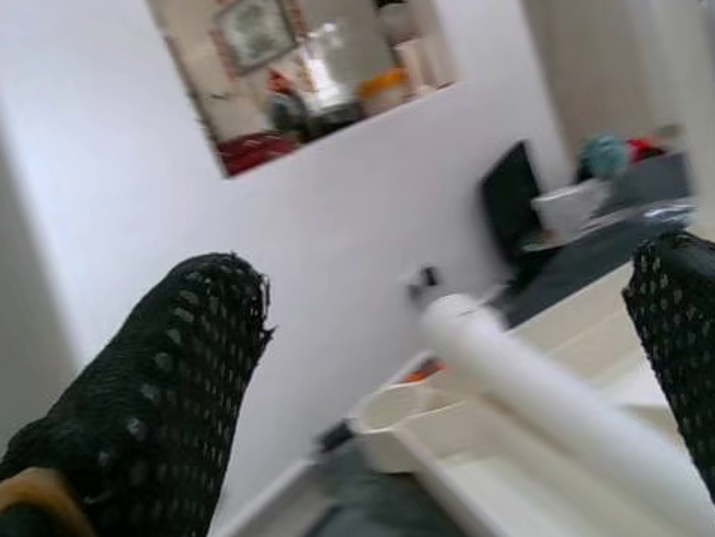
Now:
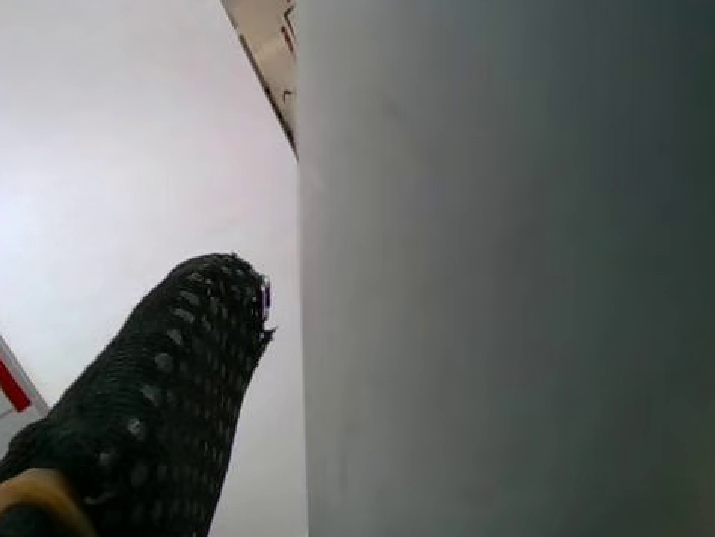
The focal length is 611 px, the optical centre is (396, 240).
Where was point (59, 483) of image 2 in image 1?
on the gripper
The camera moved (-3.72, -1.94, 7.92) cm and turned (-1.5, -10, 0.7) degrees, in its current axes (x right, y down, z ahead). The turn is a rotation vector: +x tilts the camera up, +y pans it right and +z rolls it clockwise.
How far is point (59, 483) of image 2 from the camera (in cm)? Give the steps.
In image 1: it moves with the camera, so can't triangulate
Depth: about 5.5 cm
